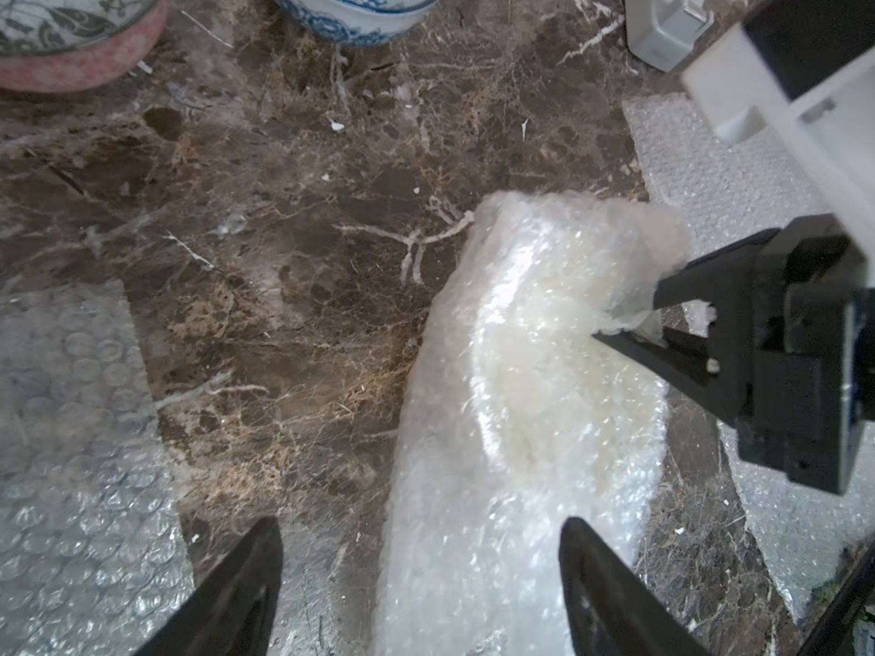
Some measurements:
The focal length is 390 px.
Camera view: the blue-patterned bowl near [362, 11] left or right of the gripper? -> left
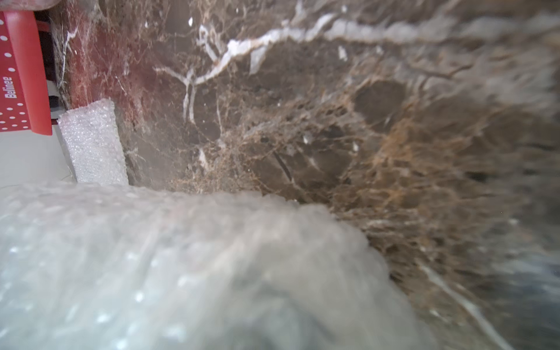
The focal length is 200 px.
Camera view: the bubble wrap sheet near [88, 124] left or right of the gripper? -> left
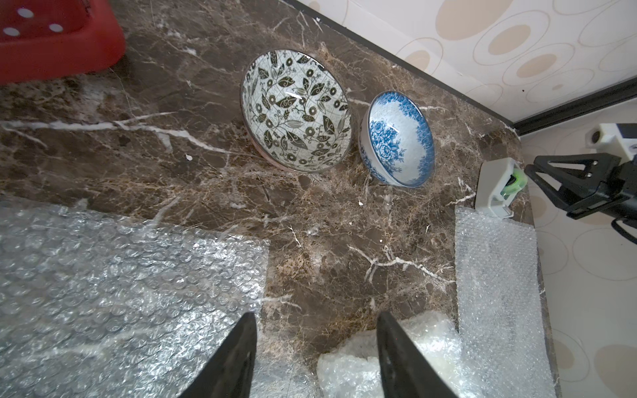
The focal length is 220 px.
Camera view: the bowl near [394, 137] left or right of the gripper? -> right
